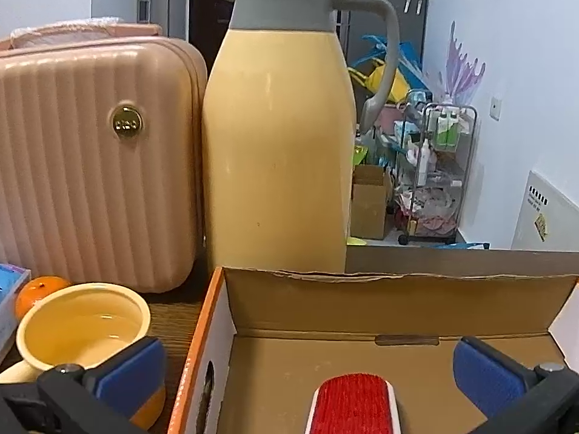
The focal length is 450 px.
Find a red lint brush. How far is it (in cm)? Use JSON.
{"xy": [352, 422], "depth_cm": 24.0}
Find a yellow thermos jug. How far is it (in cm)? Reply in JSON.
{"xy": [279, 128], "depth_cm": 35.1}
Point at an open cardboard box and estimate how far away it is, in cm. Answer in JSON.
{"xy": [391, 304], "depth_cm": 37.1}
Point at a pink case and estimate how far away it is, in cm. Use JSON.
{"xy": [58, 165], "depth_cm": 34.2}
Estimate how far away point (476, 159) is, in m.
1.895
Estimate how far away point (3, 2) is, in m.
2.012
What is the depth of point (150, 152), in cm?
34.6
